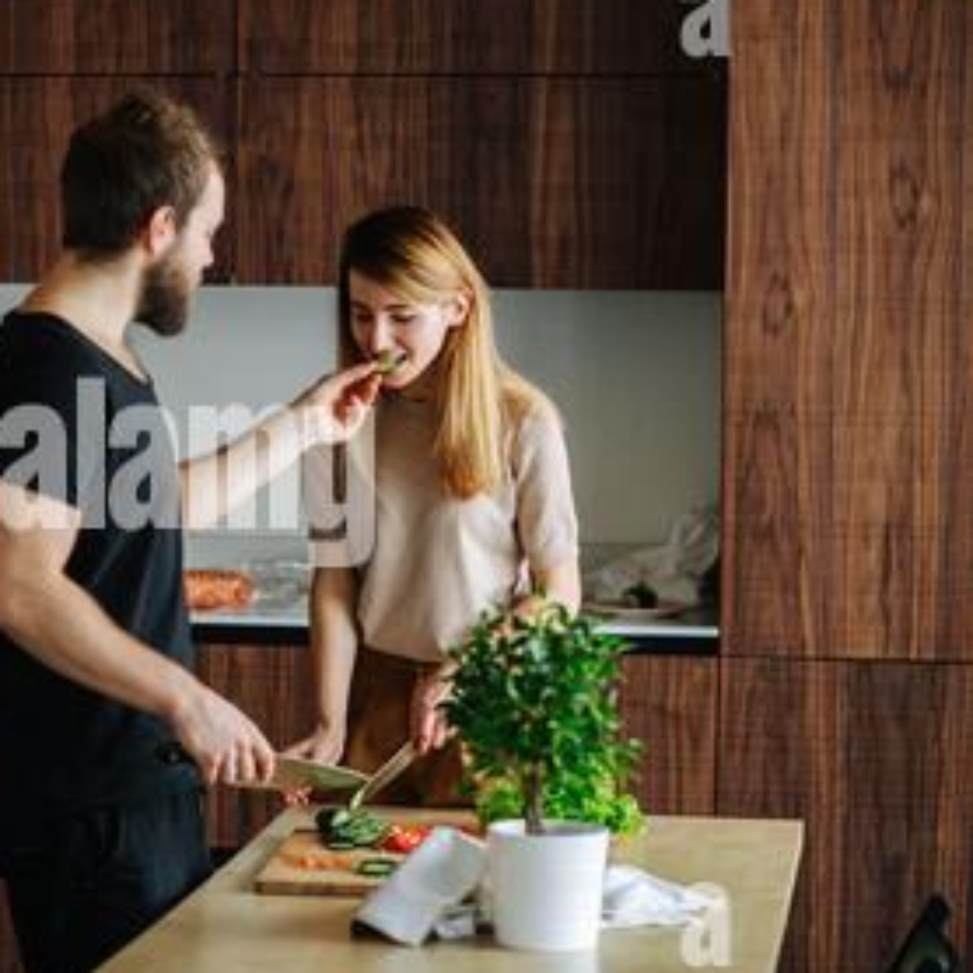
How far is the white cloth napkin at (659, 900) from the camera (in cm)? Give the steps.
Edges: (603, 893), (717, 901)
Actual size ≈ 11.2 cm
Size in pixels = √((717 − 603)² + (901 − 893)²) = 114 px
Focal length ≈ 2920 px
Distance from the camera = focal length × actual size ÷ size in pixels = 2920 × 11.2 ÷ 114 = 286.9 cm
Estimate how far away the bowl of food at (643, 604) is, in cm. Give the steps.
Edges: (585, 607), (691, 608)
Actual size ≈ 18.1 cm
Size in pixels = √((691 − 585)² + (608 − 607)²) = 106 px
Distance from the camera = focal length × actual size ÷ size in pixels = 2920 × 18.1 ÷ 106 = 498.6 cm
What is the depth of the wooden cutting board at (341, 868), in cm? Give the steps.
Edges: (259, 872), (477, 834)
Actual size ≈ 23.0 cm
Size in pixels = √((477 − 259)² + (872 − 834)²) = 221 px
Distance from the camera = focal length × actual size ÷ size in pixels = 2920 × 23.0 ÷ 221 = 303.9 cm
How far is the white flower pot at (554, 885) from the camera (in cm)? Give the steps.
Edges: (545, 821), (545, 952)
Actual size ≈ 12.2 cm
Size in pixels = 952 − 821 = 131 px
Distance from the camera = focal length × actual size ÷ size in pixels = 2920 × 12.2 ÷ 131 = 271.9 cm
